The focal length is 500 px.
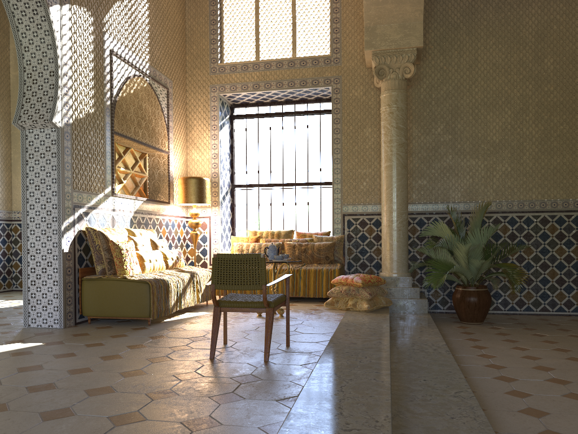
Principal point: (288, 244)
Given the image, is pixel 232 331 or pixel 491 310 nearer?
pixel 232 331

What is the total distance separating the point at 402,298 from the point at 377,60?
5.06 meters

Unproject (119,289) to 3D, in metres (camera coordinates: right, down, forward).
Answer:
(-2.69, 0.71, 7.94)

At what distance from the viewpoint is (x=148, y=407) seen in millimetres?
4070

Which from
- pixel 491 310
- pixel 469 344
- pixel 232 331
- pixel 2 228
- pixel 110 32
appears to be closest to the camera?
pixel 232 331

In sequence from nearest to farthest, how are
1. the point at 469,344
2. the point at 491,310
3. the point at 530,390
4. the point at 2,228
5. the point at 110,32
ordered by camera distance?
1. the point at 530,390
2. the point at 469,344
3. the point at 110,32
4. the point at 491,310
5. the point at 2,228

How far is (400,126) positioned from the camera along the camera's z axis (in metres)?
10.7

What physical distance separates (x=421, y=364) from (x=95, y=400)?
3.78m

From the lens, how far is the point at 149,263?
891cm

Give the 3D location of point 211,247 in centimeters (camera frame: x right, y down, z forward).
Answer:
(-194, 6, 1251)

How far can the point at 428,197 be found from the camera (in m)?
11.5

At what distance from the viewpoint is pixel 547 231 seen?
433 inches

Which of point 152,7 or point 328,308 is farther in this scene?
point 152,7

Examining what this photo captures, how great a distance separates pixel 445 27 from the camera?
37.3ft

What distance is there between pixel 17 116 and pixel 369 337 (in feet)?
20.5

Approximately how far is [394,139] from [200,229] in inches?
205

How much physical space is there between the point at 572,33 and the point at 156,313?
34.2ft

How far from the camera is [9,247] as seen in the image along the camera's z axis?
13.5 metres

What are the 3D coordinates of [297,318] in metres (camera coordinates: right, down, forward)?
(0.15, 1.26, 8.59)

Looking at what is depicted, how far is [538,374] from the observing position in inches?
248

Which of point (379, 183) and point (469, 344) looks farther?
point (379, 183)

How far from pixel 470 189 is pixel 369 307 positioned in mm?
4141

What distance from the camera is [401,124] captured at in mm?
10707
